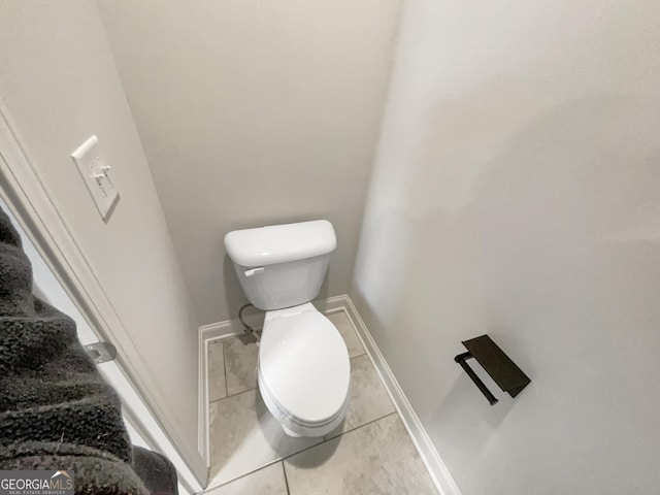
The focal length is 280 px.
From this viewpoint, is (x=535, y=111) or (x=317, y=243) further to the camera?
(x=317, y=243)

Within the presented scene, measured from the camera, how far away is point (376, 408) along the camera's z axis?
1250 millimetres

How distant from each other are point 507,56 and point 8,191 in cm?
84

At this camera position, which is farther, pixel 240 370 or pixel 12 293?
pixel 240 370

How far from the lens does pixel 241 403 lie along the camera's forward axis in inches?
48.1

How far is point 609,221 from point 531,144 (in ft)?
0.65

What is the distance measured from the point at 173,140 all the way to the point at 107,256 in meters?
0.50

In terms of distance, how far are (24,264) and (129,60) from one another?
0.68 metres

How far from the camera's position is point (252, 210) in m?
1.08

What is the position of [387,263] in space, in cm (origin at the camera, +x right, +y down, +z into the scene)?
(24, 7, 115)

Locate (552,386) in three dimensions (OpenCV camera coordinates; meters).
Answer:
(0.48, 0.30, 0.60)

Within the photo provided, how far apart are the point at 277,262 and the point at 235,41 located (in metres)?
0.68

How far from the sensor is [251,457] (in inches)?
42.1

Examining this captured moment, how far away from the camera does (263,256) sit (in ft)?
3.27

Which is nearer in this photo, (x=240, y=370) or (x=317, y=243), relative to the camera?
(x=317, y=243)

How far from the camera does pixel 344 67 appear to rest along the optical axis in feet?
2.88

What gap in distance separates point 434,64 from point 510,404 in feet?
3.03

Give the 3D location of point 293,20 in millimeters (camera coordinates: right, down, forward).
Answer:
(-101, -629, 764)

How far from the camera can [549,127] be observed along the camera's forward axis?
20.7 inches

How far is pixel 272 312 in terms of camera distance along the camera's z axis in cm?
118

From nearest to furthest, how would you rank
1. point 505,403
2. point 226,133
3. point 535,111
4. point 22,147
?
1. point 22,147
2. point 535,111
3. point 505,403
4. point 226,133

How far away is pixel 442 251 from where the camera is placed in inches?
33.3

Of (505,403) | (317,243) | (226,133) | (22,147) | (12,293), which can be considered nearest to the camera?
(12,293)
